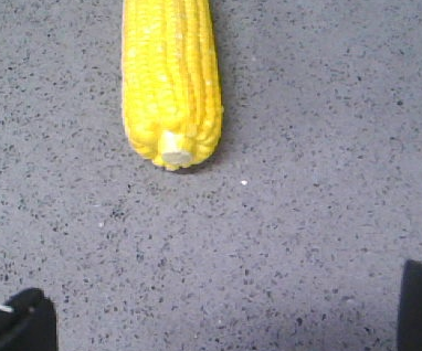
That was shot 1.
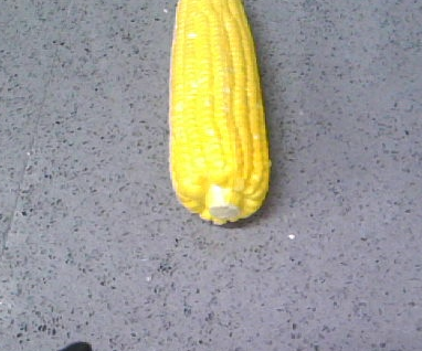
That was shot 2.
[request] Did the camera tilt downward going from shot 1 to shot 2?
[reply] no
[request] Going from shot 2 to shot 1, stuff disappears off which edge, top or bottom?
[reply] top
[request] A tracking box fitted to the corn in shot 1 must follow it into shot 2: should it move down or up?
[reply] down
